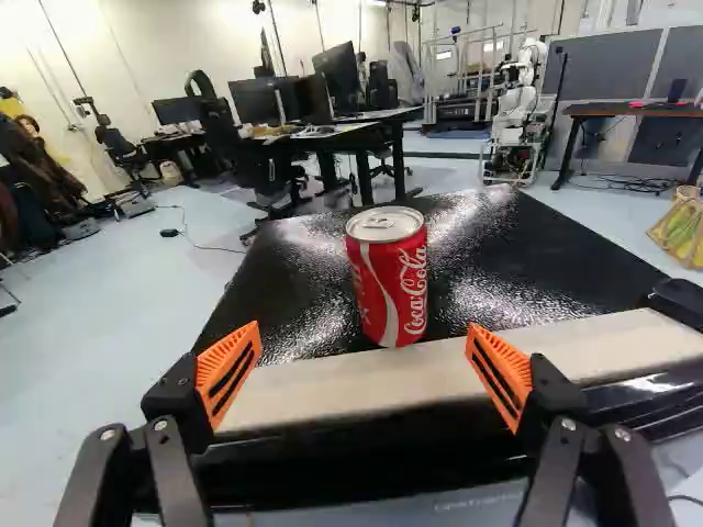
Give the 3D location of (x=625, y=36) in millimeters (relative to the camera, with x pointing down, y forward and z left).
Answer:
(-1996, 2039, -2201)

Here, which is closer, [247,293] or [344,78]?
[247,293]

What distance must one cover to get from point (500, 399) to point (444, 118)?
638.6cm

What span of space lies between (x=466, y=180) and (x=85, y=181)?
588.6cm

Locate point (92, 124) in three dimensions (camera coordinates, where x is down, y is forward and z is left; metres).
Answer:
(-2.477, 4.140, 4.402)

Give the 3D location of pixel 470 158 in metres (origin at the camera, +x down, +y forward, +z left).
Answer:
(-1.648, 3.682, -1.534)

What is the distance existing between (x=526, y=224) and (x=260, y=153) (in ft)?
6.25

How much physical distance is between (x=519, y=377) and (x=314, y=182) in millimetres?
3875

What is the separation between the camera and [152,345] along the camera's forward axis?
1.42m

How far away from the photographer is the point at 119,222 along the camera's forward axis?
3.44 m

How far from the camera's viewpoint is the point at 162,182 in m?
4.99

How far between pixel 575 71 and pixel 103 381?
415.9cm

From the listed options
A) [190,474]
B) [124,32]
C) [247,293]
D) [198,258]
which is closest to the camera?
[190,474]

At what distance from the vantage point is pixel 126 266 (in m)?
2.29

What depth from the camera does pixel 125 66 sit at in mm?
3983

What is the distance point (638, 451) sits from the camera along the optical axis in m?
0.09

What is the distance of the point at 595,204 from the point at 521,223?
98.66 inches

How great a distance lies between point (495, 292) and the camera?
0.857ft

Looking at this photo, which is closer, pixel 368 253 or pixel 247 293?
pixel 368 253

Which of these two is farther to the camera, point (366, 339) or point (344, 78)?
point (344, 78)

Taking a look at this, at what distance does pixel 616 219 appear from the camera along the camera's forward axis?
1.89 m

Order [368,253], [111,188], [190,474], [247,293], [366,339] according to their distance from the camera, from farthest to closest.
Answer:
[111,188], [247,293], [366,339], [368,253], [190,474]

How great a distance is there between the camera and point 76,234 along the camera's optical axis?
3.03 meters
